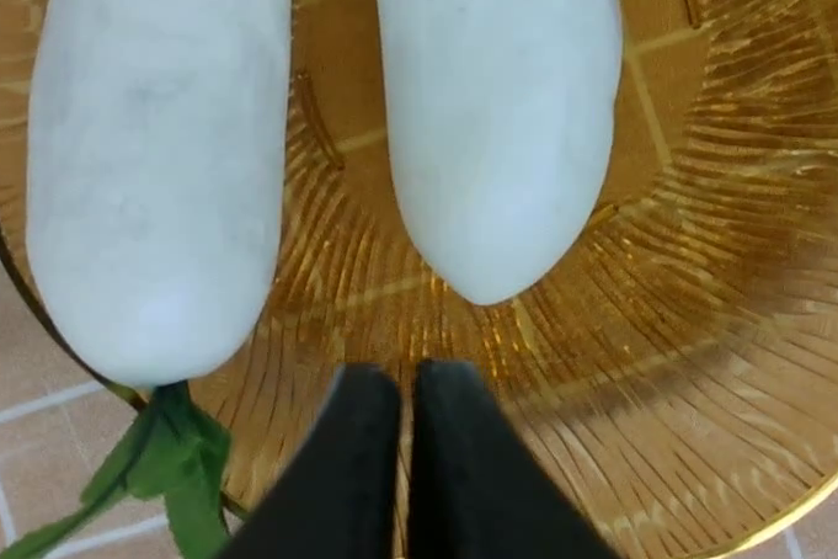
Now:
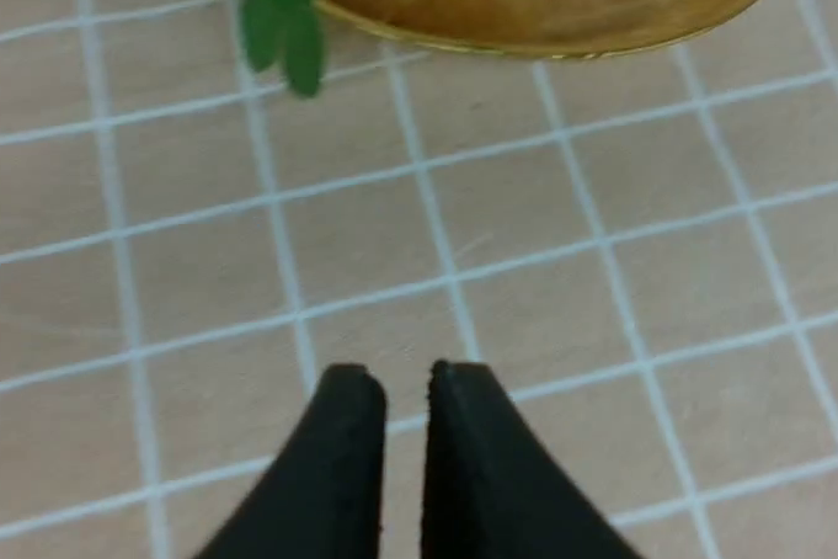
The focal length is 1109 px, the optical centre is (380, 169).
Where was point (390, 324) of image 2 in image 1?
out of view
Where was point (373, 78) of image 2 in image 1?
hidden
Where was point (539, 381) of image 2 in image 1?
out of view
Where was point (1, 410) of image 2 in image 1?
out of view
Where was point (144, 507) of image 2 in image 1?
out of view
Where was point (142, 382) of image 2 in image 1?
out of view
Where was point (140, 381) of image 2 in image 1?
out of view
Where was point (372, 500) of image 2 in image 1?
on the gripper
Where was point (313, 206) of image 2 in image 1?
out of view
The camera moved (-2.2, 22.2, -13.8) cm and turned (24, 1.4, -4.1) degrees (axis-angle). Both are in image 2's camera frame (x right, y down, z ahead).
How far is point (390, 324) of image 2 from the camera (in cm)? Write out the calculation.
Match in image 1: out of view, so can't triangulate
Depth by eye: about 32.9 cm
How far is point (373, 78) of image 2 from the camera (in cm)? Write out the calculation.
Match in image 1: hidden, so can't triangulate
Depth by eye: about 36.2 cm
